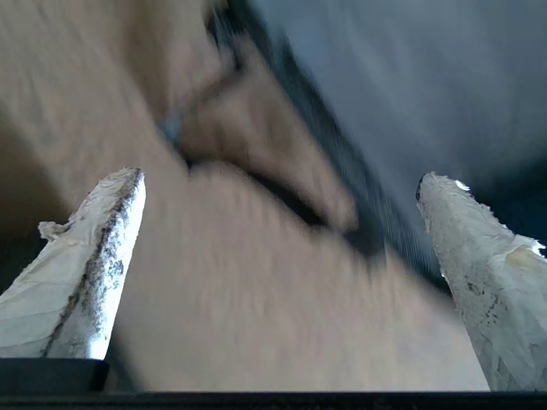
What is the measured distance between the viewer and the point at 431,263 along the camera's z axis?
334 mm

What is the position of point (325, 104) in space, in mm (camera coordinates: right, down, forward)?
(43, -85, 312)

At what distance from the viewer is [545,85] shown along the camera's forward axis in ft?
0.868

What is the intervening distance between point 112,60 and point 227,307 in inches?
11.41

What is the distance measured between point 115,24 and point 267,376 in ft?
1.364

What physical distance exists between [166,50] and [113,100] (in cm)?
8.2

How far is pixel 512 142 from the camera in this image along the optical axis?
28.3cm

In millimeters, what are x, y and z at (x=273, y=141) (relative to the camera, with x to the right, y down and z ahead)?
(-1, -58, 337)

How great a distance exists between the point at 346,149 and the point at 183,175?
16.7cm

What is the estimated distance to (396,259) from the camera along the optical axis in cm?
34.3

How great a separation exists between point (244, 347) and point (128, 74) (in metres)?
0.328

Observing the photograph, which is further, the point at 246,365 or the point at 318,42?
the point at 246,365

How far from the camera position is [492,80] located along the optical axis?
0.891 feet

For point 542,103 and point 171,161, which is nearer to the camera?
point 542,103

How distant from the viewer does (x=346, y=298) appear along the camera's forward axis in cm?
37.0

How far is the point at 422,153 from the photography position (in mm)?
304

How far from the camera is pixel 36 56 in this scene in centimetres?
37.5

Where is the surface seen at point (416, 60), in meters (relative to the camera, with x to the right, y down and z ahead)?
(0.107, -0.109, 0.280)

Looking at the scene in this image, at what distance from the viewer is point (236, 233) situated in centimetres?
38.2

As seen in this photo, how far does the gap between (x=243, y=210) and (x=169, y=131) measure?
10.9cm
